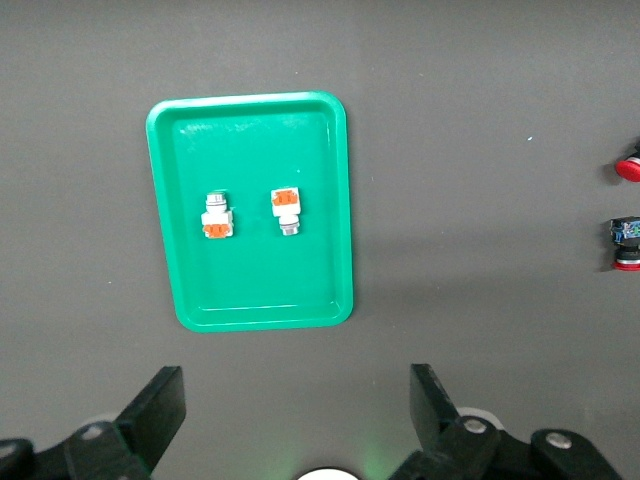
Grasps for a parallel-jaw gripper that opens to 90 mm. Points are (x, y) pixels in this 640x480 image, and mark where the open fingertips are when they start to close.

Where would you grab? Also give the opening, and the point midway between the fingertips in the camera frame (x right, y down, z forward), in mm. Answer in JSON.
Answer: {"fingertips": [[268, 212], [307, 208]], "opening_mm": 55, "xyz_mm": [-50, -49, 556]}

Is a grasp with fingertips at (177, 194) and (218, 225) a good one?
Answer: No

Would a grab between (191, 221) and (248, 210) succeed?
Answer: Yes

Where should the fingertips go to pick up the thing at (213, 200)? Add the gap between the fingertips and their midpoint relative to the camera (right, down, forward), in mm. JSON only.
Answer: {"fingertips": [[198, 214], [239, 212]], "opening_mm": 59, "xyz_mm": [-149, -44, 556]}

